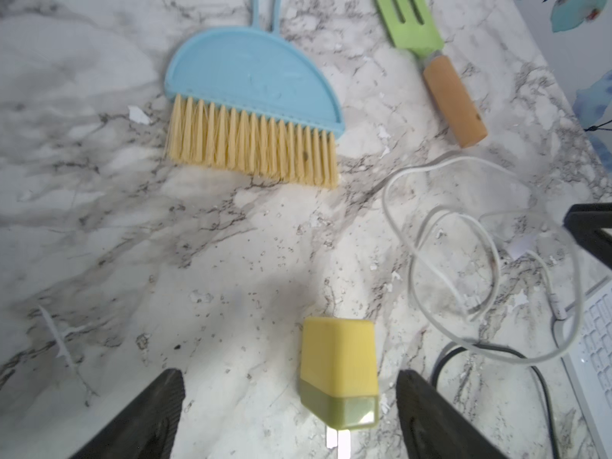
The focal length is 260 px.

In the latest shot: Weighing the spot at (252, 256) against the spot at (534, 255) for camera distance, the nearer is the spot at (252, 256).
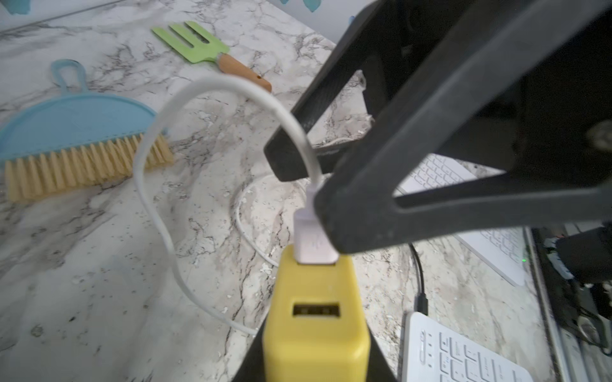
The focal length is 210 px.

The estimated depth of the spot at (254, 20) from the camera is 411 millimetres.
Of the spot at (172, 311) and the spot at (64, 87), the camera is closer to the spot at (172, 311).
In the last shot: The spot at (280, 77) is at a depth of 351 millimetres.
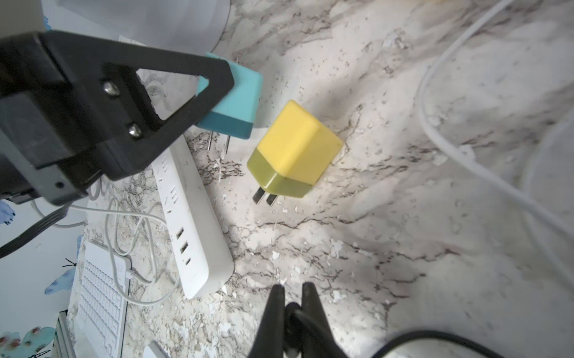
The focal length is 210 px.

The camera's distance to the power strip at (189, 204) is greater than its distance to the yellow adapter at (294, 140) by 83 millimetres.
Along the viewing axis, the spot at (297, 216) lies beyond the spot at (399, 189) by 35 millimetres.
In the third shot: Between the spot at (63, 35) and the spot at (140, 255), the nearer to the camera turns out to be the spot at (63, 35).
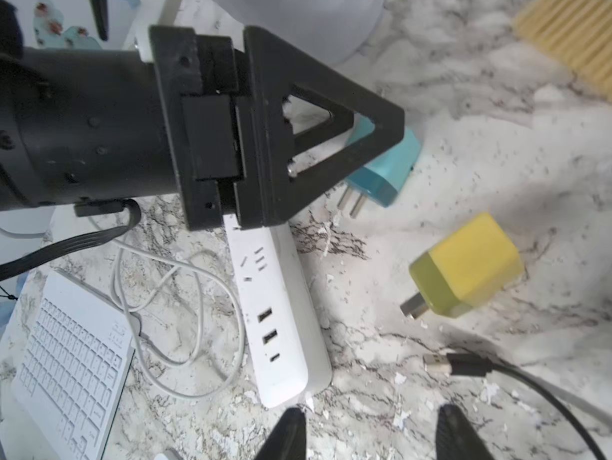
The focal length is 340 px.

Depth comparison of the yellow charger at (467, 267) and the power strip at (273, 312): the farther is the power strip.
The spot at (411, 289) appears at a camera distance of 192 millimetres.
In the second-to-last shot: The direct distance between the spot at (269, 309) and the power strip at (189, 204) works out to 140 millimetres.
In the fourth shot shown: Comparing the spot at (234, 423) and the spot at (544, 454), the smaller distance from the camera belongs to the spot at (544, 454).
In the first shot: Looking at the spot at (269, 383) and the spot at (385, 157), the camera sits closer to the spot at (269, 383).
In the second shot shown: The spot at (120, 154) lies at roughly 203 millimetres from the camera.
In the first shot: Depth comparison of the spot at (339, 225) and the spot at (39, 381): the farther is the spot at (339, 225).
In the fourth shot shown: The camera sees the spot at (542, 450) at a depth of 135 millimetres.
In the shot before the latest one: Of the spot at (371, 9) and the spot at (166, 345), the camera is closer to the spot at (371, 9).
